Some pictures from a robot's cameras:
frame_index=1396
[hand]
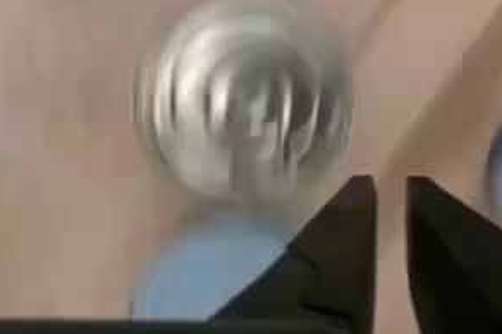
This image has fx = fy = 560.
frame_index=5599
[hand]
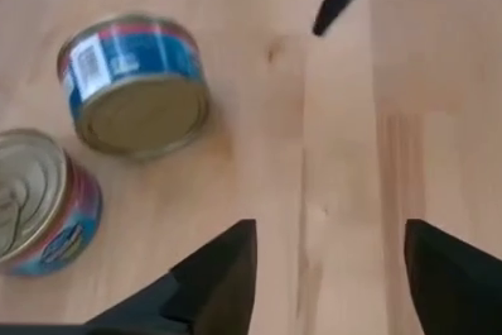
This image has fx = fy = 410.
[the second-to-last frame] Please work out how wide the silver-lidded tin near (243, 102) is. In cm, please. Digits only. 8.0
